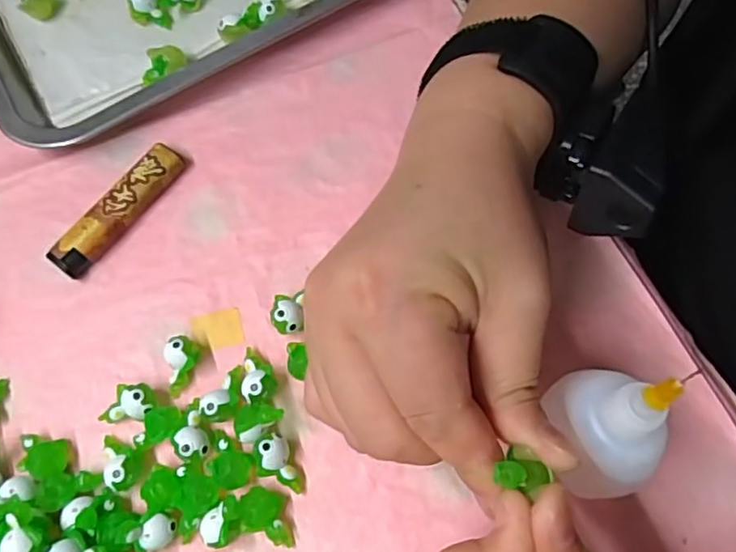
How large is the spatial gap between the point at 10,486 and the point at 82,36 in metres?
0.253

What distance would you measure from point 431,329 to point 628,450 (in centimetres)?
8.2

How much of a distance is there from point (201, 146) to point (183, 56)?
0.176 feet

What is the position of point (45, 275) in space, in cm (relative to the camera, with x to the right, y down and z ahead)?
(-15.8, 0.0, 29.8)

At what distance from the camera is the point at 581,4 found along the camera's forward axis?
10.31 inches

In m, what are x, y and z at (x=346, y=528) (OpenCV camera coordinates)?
(-0.009, 0.102, 0.246)

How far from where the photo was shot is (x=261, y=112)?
331mm

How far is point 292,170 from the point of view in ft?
1.039

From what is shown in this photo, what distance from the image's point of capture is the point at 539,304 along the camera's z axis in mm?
188

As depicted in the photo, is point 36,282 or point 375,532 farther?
point 36,282

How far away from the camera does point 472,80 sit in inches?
9.15

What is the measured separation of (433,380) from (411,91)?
0.672 ft

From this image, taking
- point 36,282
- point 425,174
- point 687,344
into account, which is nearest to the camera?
point 425,174

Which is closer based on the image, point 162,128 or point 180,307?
point 180,307

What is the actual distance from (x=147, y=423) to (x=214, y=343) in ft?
0.148

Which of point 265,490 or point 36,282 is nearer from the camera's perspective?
point 265,490

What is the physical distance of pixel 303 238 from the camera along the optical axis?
0.300 metres

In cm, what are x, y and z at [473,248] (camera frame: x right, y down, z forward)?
(3.1, -0.8, 18.0)

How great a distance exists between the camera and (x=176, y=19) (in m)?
0.355

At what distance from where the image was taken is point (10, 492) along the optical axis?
247mm

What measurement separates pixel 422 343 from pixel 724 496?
0.531ft

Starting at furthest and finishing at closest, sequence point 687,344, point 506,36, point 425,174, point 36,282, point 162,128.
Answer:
1. point 162,128
2. point 36,282
3. point 687,344
4. point 506,36
5. point 425,174

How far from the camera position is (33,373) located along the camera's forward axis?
10.98 inches
